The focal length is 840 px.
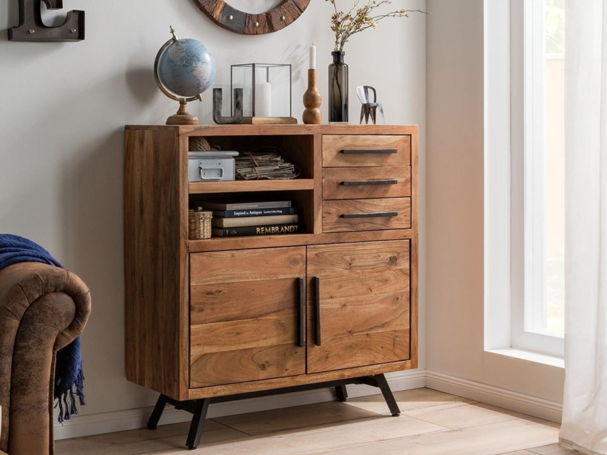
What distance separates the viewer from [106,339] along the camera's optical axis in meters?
2.90

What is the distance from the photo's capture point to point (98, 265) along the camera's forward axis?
287 centimetres

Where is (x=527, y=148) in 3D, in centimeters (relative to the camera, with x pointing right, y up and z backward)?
(87, 31, -327)

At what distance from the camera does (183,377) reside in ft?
8.71

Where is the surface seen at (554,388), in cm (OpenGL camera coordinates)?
(90, -58, -304)

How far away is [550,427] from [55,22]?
2178 mm

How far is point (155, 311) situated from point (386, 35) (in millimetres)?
1489

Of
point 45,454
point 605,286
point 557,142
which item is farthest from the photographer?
point 557,142

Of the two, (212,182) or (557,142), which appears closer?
(212,182)

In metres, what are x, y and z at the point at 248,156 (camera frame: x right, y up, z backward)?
(-0.19, 0.24, -2.87)

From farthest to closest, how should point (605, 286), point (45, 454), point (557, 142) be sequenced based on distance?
point (557, 142) → point (605, 286) → point (45, 454)

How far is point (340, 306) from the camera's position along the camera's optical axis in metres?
2.94

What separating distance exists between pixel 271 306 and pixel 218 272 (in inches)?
9.0

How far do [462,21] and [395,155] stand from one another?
71 centimetres

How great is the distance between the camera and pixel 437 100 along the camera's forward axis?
3490 millimetres

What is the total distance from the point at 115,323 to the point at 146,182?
52 cm

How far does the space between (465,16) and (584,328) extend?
136 cm

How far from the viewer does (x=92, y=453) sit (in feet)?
8.82

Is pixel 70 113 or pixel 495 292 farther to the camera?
pixel 495 292

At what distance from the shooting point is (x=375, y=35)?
3.39 metres

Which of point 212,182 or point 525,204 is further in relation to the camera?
point 525,204

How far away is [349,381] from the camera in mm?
3062

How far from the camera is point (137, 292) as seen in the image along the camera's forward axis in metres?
2.85
